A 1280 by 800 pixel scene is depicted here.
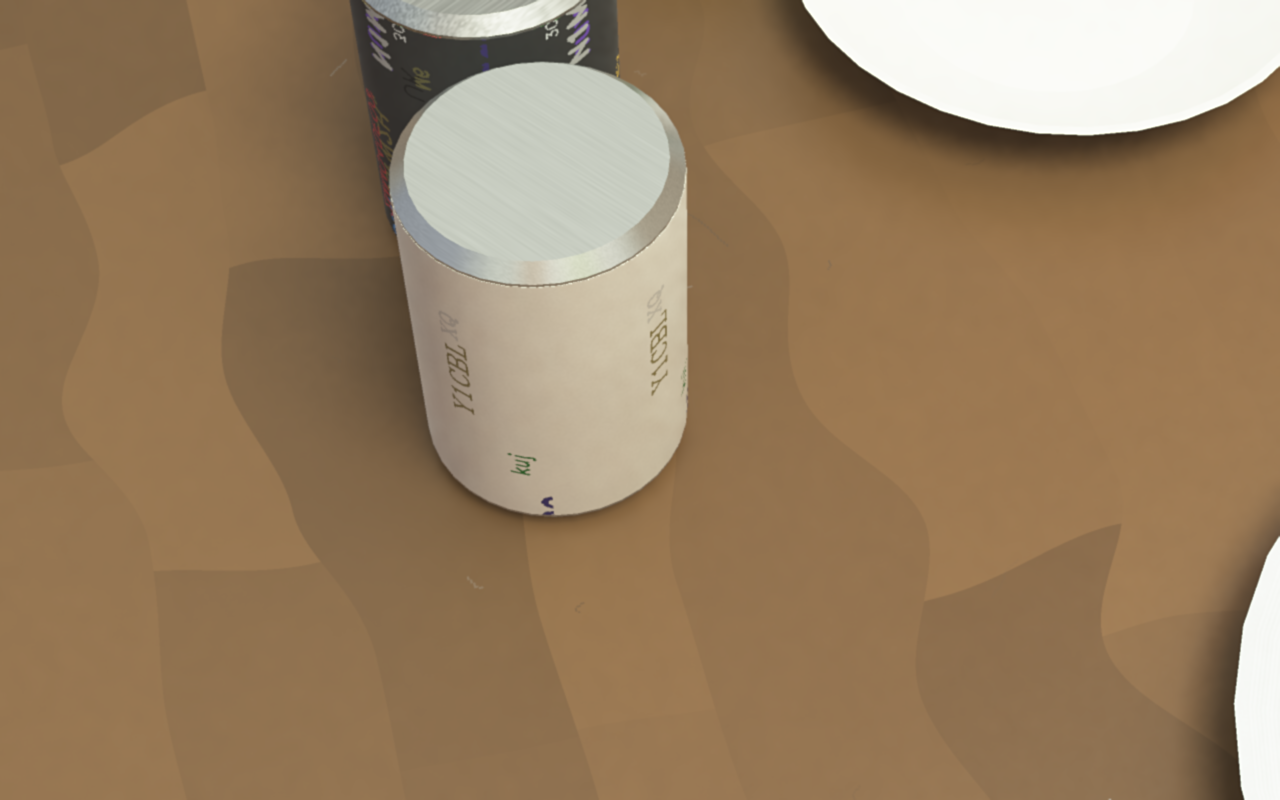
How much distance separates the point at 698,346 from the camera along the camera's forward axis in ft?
2.146

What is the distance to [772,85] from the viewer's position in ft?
2.347

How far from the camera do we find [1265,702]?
557 mm

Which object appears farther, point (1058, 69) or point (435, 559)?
point (1058, 69)

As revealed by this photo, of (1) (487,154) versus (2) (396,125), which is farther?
(2) (396,125)

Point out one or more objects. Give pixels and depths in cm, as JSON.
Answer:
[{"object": "can", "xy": [546, 283], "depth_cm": 53.3}]

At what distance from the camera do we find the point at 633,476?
2.008 ft

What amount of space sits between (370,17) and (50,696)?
199mm

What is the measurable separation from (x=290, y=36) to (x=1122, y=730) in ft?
1.155

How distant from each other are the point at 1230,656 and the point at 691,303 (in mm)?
186

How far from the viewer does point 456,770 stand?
0.575m

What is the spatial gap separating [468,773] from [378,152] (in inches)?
7.39

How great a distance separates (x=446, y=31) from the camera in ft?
1.910

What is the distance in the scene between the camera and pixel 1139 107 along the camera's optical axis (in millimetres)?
685

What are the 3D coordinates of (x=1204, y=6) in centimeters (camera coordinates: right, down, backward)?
(18.4, -12.8, -72.5)

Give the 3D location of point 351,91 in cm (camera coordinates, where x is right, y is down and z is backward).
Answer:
(-9.3, -9.9, -71.7)

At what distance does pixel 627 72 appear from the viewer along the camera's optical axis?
720mm

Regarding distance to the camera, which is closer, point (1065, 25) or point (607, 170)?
point (607, 170)
